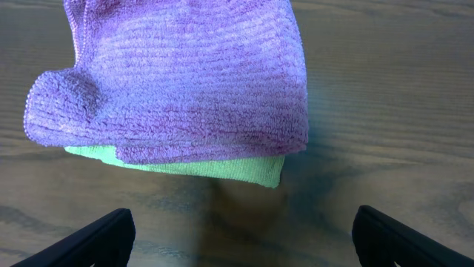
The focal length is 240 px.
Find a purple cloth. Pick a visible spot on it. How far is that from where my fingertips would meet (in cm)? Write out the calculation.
Where the fingertips would meet: pixel (236, 219), depth ≈ 9.5 cm
Purple cloth: pixel (181, 89), depth ≈ 15.1 cm
Ahead = object depth − fingertip depth = 15.1 − 9.5 = 5.6 cm
Right of the fingertips ≈ -3.4 cm
Down from the fingertips ≈ -6.2 cm
Straight-line distance = √(ahead² + right² + down²) = √(5.6² + (-3.4)² + (-6.2)²) = 9.0 cm
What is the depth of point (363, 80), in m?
0.236
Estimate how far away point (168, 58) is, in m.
0.169
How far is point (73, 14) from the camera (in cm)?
18.2
